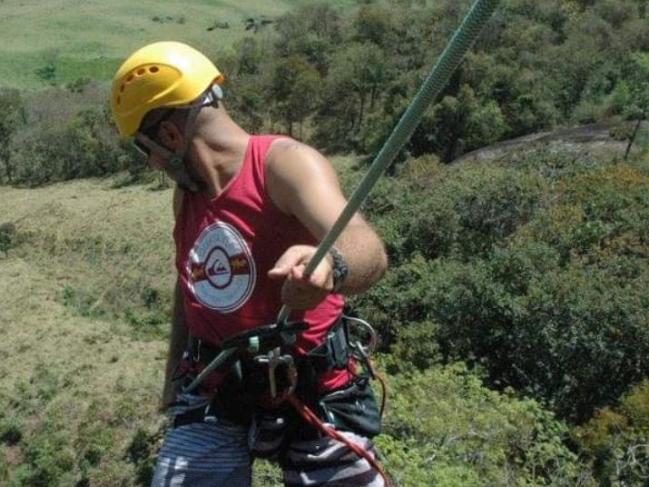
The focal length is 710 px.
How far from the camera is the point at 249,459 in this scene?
3.12 m

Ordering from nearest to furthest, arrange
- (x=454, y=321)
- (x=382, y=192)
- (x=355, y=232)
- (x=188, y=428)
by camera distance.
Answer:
(x=355, y=232) → (x=188, y=428) → (x=454, y=321) → (x=382, y=192)

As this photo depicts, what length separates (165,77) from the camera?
2.77m

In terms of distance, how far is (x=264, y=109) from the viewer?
50957 millimetres

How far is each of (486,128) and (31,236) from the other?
89.5 ft

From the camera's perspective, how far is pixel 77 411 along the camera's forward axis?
2233cm

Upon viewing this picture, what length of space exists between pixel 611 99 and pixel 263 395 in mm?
47034

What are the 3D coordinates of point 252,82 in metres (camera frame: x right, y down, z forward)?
(-5.35, -11.95, 52.32)

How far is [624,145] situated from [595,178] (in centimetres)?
1166

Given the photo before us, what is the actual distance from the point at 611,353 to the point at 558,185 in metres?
10.7

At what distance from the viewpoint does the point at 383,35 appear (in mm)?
57033

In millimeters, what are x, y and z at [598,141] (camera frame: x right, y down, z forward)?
(13427, -5083, 37475)

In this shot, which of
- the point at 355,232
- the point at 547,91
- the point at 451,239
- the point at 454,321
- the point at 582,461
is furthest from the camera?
the point at 547,91

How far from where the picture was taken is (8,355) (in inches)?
1041

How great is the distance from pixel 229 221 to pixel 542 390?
53.2 feet

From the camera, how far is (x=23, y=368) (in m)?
25.4

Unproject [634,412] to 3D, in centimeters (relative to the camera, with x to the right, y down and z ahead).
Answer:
(598, 329, 1487)

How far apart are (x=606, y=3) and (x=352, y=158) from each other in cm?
2752

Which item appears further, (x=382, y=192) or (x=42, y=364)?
(x=382, y=192)

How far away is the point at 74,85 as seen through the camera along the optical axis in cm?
6659

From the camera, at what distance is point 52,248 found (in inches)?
1540

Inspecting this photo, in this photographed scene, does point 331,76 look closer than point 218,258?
No

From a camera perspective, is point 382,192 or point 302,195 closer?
point 302,195
